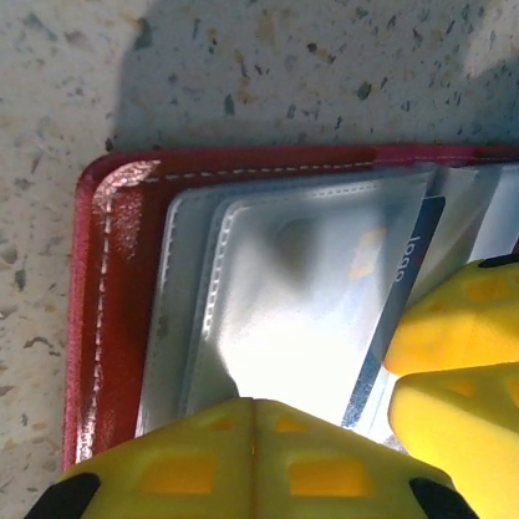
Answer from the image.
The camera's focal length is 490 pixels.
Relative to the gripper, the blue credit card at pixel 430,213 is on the right.
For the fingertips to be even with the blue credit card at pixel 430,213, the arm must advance 1.3 inches.
